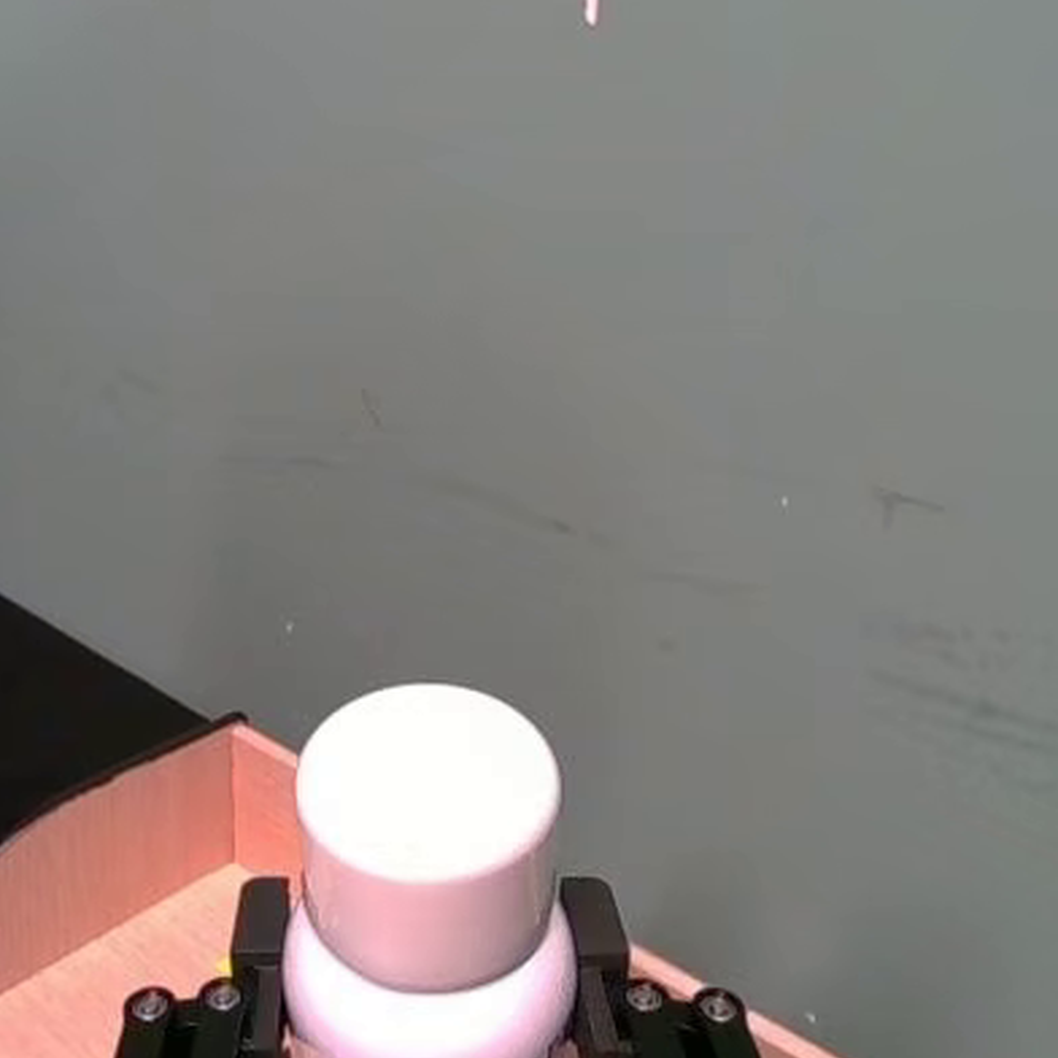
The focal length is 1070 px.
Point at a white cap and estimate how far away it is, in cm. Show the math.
Pixel: (427, 784)
Opposite edges: (429, 686), (429, 989)
Apparent size = 989 - 686 = 303 px
Real size: about 3.9 cm
Depth = focal length * real size / apparent size = 1070 * 3.9 / 303 = 13.8 cm
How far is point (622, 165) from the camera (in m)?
0.363
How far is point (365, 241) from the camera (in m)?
0.448
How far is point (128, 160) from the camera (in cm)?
53.4
